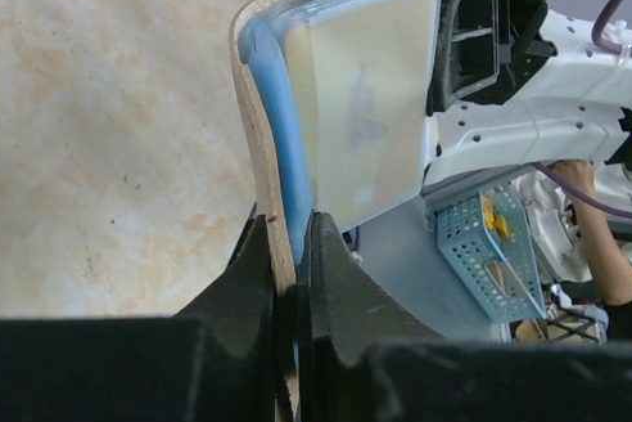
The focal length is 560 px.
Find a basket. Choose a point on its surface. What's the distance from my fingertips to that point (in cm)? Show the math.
Where the fingertips would meet: pixel (298, 225), depth ≈ 14.9 cm
Basket: pixel (487, 256), depth ≈ 84.6 cm
Ahead = object depth - fingertip depth = 84.6 - 14.9 = 69.7 cm
Right of the fingertips ≈ 28.9 cm
Down from the fingertips ≈ 13.8 cm
Total distance = √(ahead² + right² + down²) = √(69.7² + 28.9² + 13.8²) = 76.7 cm
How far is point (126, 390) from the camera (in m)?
0.034
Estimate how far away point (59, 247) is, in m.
0.338
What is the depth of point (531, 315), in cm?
88.5
